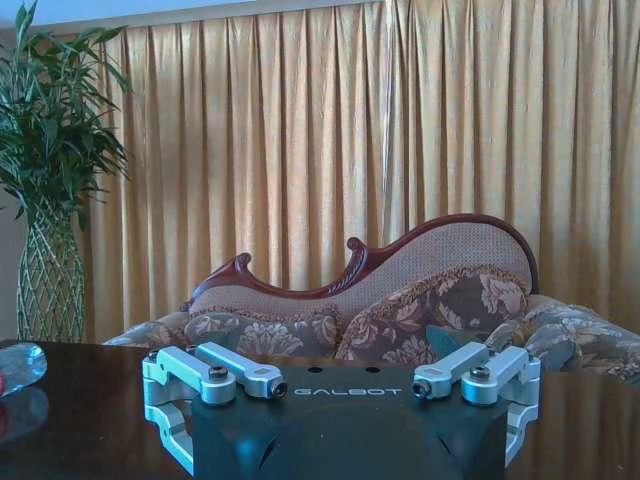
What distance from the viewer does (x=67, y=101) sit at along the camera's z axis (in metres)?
2.04

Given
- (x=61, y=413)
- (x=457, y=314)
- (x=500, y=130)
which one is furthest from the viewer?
(x=500, y=130)

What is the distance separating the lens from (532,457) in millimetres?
412

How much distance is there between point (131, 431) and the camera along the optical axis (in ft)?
1.52

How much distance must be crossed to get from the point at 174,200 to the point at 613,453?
258.2 cm

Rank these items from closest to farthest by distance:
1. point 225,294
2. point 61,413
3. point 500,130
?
point 61,413
point 225,294
point 500,130

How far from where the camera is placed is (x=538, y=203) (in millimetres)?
2218

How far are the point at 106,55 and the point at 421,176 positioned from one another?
2.23 metres

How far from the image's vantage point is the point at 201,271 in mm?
2622

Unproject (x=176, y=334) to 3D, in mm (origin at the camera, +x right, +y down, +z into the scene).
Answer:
(-613, 404, 1715)

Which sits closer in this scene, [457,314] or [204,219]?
[457,314]

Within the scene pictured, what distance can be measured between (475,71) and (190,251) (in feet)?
6.89

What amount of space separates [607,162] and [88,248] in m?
3.28

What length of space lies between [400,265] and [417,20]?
1.52m

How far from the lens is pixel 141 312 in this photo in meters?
2.69

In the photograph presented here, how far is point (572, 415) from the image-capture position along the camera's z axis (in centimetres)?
49.3

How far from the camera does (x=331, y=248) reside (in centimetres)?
244.1

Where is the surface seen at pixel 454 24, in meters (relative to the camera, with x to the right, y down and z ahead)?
(0.811, -1.279, 2.272)

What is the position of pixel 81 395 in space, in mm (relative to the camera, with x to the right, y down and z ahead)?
(-343, 224, 567)

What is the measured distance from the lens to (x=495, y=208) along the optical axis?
89.77 inches

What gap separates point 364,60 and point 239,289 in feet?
5.03

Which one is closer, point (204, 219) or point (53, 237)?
point (53, 237)
